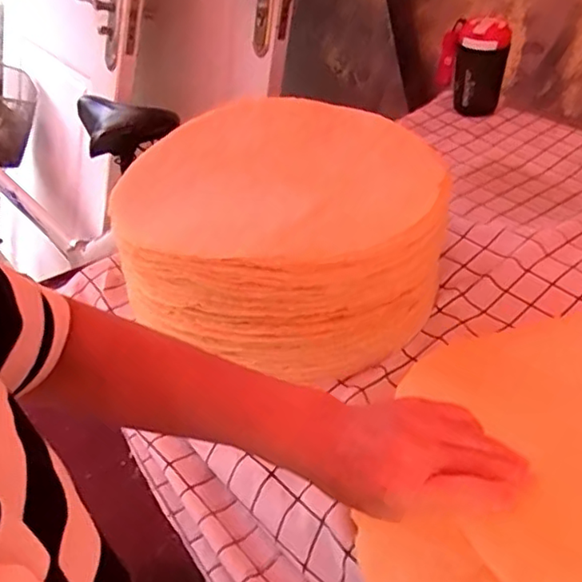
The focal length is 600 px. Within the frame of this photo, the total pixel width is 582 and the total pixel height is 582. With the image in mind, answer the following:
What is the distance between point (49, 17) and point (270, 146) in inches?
38.66

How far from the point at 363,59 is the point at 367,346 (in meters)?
1.118

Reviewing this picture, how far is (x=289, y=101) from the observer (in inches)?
31.74

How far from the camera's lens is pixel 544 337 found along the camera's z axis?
0.629m

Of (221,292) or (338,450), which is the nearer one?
(338,450)

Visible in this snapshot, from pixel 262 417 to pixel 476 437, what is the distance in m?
0.133

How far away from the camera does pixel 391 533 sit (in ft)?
1.488

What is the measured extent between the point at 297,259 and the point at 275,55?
0.880m

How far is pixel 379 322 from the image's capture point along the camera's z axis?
1.993 feet

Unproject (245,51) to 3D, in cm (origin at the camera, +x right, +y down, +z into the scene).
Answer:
(-9.8, -50.8, 126.5)

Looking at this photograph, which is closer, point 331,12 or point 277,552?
point 277,552

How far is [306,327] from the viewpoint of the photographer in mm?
574

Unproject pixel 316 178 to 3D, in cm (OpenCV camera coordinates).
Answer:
(2.9, -13.1, 69.2)

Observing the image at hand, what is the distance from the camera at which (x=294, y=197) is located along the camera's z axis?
66.9 centimetres

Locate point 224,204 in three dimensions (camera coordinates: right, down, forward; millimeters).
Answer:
(-73, -95, 650)

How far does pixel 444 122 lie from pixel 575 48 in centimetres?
28.0

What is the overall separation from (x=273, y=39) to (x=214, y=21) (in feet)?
0.439

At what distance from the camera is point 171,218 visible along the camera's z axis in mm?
624

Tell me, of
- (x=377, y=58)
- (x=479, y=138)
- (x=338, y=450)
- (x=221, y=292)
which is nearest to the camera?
(x=338, y=450)

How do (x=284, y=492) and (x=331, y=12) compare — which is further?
(x=331, y=12)

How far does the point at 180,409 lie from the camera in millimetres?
400

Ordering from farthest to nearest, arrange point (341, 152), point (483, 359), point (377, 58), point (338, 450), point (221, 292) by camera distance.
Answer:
point (377, 58), point (341, 152), point (483, 359), point (221, 292), point (338, 450)

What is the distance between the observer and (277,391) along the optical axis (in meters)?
0.398
